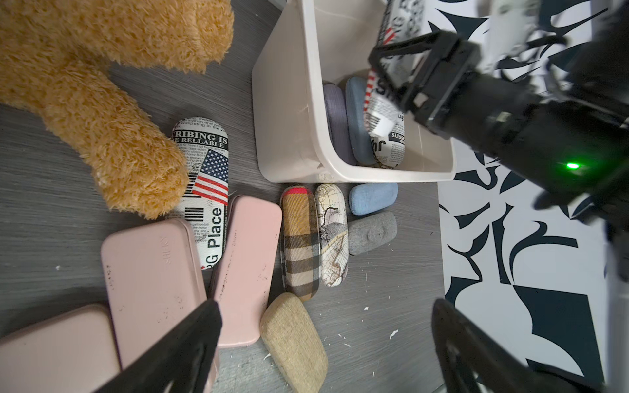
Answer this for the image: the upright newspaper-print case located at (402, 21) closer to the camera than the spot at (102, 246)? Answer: no
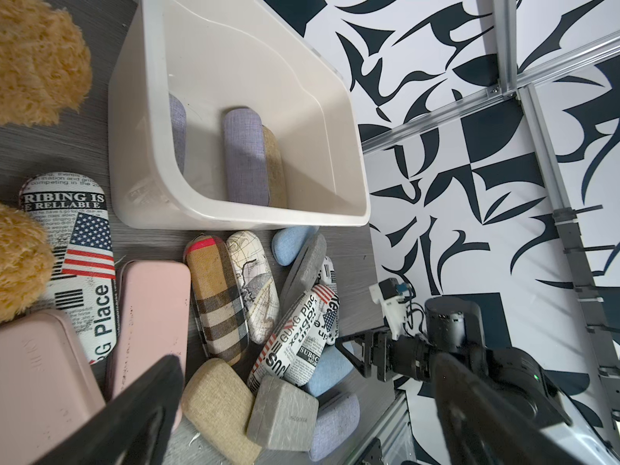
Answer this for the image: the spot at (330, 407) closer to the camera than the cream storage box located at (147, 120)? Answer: no
